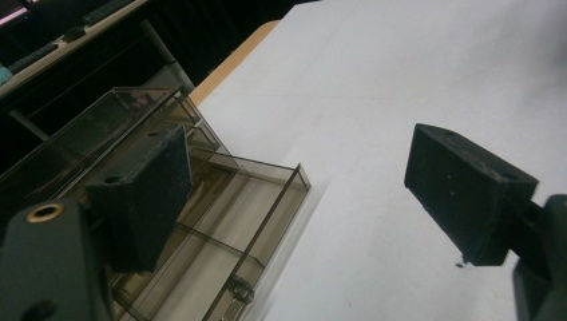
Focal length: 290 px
**Question:** What's the camera's distance to the spot at pixel (114, 245)? Use a full sentence.
**Answer:** In camera coordinates, the spot at pixel (114, 245) has a depth of 7.1 cm.

**Question:** Tell me the distance from the camera to the spot at pixel (310, 308). Use a full sentence.
**Answer:** From the viewpoint of this photo, the spot at pixel (310, 308) is 23.6 cm away.

**Question:** How much farther from the camera is the spot at pixel (214, 207) than the spot at pixel (552, 182)? Use a full sentence.
**Answer:** The distance from the camera to the spot at pixel (214, 207) minus the distance to the spot at pixel (552, 182) comes out to 10.8 cm.

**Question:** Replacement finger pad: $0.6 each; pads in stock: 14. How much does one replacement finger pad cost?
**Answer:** $0.6 each

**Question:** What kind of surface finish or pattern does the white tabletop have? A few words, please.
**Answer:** Mostly plain, without a pattern

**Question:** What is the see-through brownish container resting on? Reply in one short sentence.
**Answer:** It is resting on a white-topped table.

**Question:** Roughly how much farther back than the spot at pixel (123, 244) is the box located at (221, 221)? Use a full sentence.
**Answer:** The depth gap between the spot at pixel (123, 244) and the farther box located at (221, 221) is 25.6 cm.

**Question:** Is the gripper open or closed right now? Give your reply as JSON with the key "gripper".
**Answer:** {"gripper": "open"}

